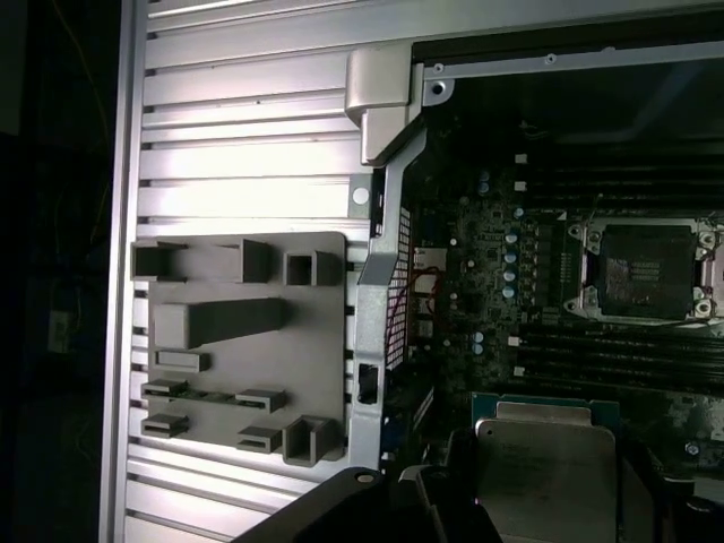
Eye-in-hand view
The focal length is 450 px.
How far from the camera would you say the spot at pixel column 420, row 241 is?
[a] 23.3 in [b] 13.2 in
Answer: [b]
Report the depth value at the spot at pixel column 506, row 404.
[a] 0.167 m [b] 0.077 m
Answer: [a]
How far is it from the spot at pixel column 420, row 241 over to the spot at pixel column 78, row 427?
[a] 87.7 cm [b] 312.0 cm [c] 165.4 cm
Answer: [c]
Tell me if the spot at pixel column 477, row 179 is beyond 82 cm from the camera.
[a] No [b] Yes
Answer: [a]
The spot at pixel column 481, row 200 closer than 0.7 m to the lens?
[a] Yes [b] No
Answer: [a]
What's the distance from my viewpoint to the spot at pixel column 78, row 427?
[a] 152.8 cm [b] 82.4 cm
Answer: [a]
